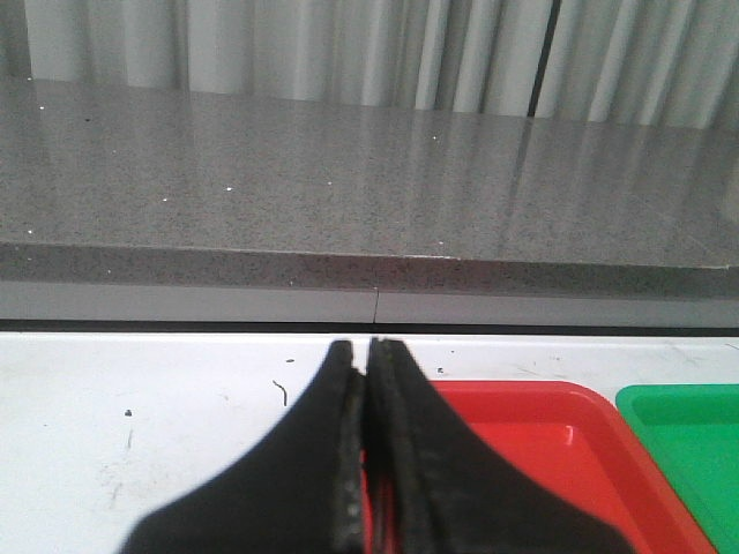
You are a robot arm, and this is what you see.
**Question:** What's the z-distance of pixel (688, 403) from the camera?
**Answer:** 51.0 centimeters

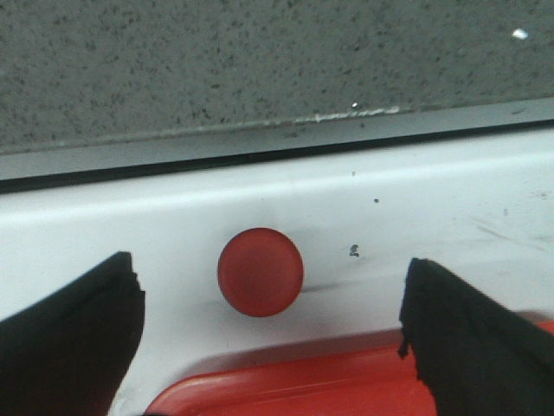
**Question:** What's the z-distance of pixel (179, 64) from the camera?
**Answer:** 18.5 centimeters

